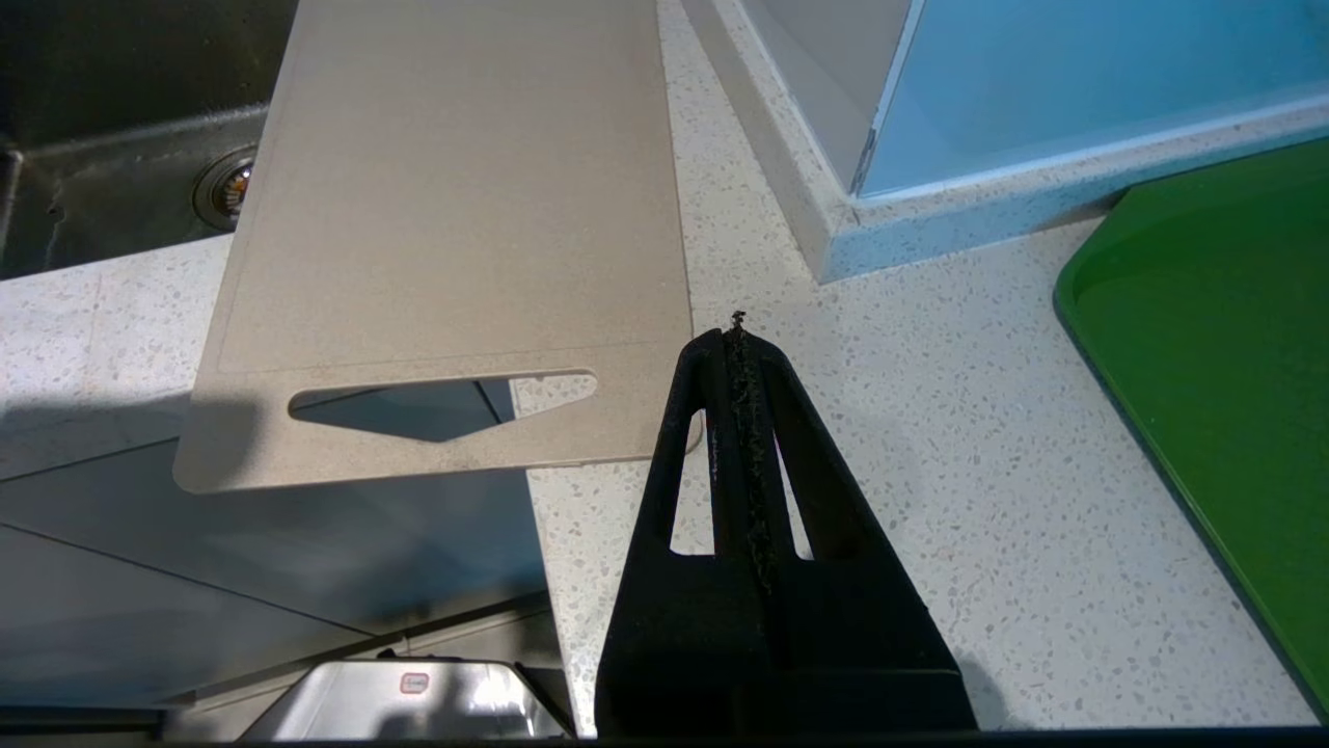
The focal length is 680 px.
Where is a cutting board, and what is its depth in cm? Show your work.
Pixel: (459, 245)
Opposite edges: (231, 248), (678, 214)
Span in pixels = √((678 - 231)² + (248 - 214)²) = 448 px
Real span ≈ 25.9 cm
Distance = focal length · real span / span in pixels = 680 · 25.9 / 448 = 39.3 cm
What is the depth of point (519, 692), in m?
0.816
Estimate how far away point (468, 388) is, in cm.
35.0
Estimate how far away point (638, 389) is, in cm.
33.9
